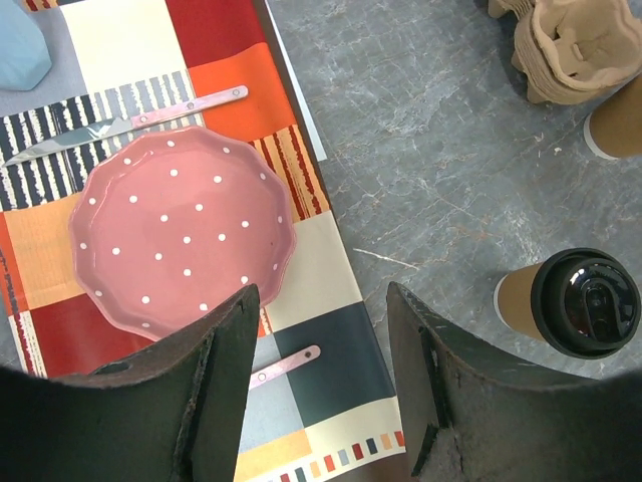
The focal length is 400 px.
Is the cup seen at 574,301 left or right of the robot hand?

right

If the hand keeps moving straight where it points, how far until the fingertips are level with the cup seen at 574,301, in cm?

7.5 cm

